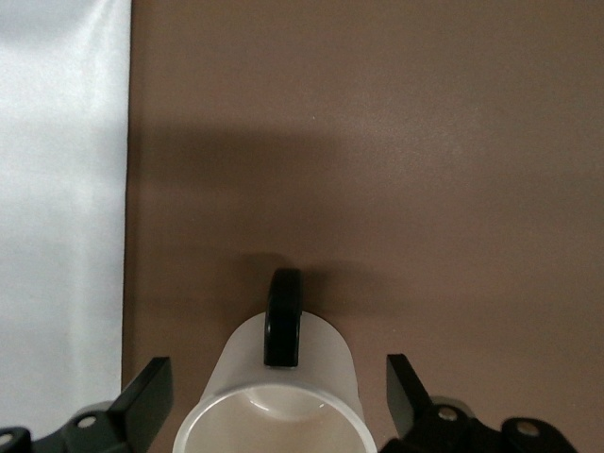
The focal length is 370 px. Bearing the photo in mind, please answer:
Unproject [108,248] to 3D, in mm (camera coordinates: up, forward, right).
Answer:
(-14, 238, -129)

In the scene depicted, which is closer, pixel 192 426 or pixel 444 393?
pixel 192 426

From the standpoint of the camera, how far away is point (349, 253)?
0.234m

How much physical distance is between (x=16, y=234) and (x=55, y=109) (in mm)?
87

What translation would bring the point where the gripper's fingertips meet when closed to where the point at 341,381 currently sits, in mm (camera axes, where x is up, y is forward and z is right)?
(-19, 22, 30)

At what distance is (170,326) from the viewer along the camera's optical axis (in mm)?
251

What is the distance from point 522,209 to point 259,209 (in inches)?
6.43

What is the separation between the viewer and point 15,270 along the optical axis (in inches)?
9.58

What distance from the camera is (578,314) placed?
23.7cm

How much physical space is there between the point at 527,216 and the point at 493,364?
10.4 cm

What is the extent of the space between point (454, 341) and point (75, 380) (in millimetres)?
268

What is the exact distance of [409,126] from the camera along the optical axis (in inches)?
8.50

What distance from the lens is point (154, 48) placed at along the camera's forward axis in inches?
8.34

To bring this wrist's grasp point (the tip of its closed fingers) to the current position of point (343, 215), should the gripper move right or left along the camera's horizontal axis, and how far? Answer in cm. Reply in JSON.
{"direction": "right", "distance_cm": 3.5}

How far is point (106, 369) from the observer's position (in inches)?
10.17

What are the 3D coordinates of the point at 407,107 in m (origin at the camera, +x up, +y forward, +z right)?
(0.071, 0.214, 0.060)

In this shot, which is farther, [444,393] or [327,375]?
[444,393]

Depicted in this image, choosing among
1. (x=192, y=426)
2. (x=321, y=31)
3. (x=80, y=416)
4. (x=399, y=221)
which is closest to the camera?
(x=80, y=416)

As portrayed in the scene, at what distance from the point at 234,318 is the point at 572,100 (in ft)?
0.808

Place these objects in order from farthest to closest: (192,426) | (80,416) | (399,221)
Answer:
(399,221) > (192,426) > (80,416)

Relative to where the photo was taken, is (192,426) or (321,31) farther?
(321,31)

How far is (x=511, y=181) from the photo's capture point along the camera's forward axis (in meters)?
0.220

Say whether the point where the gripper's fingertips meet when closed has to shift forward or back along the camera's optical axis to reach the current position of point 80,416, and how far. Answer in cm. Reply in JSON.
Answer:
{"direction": "back", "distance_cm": 6.0}

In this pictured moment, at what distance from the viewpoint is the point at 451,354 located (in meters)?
0.247

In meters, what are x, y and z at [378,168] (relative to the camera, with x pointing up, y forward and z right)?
(0.036, 0.222, 0.045)

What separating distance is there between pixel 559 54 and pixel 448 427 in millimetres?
212

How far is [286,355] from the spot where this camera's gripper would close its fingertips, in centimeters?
0.9
